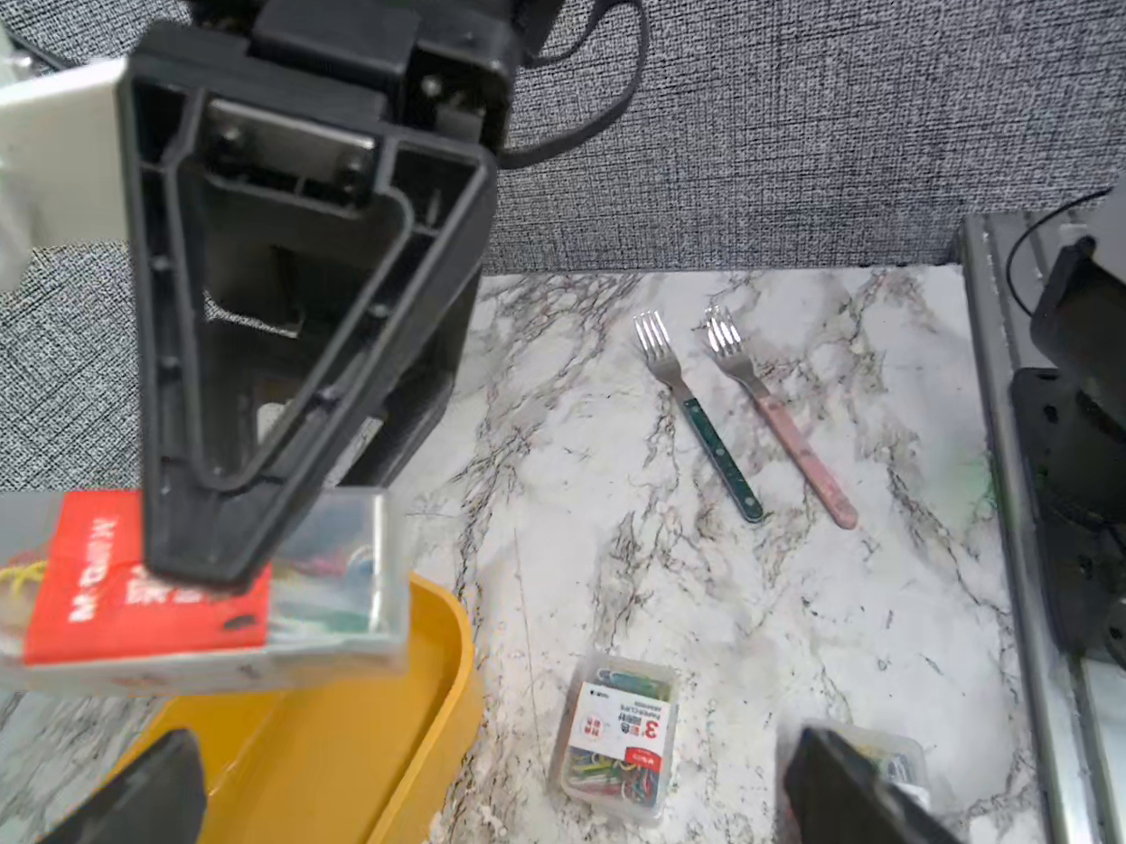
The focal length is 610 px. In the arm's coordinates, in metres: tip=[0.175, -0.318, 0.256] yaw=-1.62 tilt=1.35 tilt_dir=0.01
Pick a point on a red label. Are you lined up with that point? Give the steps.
Red label: pixel (109, 614)
Where the gripper would land, going straight down: below the picture
Offset right in the picture ≈ -0.048 m
Offset up in the picture ≈ 0.010 m
Picture right, in the arm's axes = (cos(yaw), sin(yaw)) = (cos(-1.62), sin(-1.62)) = (-0.049, -0.999)
Picture up, in the arm's axes = (-sin(yaw), cos(yaw)) = (0.999, -0.049)
Move = offset right × picture right + offset up × picture up = -0.048 × (-0.049, -0.999) + 0.010 × (0.999, -0.049) = (0.012, 0.047) m
Goal = tip + move = (0.175, -0.318) + (0.012, 0.047) = (0.187, -0.271) m
Length of the move = √(0.012² + 0.047²) = 0.049 m
Lined up (within 0.02 m)? 0.049 ≥ 0.02, so no
